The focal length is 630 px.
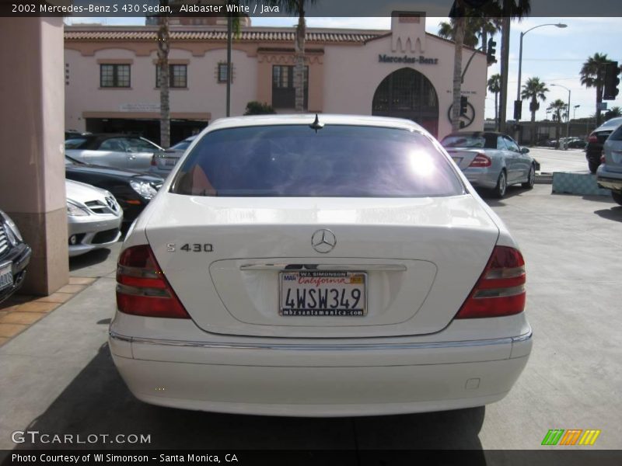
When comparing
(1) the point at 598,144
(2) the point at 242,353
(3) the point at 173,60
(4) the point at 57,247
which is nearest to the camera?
(2) the point at 242,353

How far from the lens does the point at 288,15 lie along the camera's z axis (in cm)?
2256

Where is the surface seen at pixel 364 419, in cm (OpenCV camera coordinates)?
(29, 102, 346)

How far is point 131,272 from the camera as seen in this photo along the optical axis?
2.77 meters

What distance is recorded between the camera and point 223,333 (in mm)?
2674

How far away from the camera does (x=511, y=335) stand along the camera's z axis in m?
2.77

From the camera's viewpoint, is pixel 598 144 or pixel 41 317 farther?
pixel 598 144

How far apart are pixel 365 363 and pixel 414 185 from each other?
3.66 ft

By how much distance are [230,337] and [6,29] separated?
395 cm

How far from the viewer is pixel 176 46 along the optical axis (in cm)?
3369

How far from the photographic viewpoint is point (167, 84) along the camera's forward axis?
23.2m

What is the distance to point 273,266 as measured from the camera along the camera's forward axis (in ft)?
8.66

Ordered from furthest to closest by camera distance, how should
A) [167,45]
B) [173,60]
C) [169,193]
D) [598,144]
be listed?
1. [173,60]
2. [167,45]
3. [598,144]
4. [169,193]

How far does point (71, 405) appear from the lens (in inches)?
139

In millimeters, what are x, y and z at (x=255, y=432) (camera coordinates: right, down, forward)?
(-289, 1037, 3287)

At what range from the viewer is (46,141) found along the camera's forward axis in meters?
5.35

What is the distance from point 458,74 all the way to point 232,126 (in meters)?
21.0

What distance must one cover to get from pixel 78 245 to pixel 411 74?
30502mm

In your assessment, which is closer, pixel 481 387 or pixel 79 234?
pixel 481 387

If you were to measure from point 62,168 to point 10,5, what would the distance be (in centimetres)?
140

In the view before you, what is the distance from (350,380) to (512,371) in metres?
0.74

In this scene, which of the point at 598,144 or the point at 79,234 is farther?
the point at 598,144

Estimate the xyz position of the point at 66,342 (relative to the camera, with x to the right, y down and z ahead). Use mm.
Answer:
(-1731, 779, 4477)
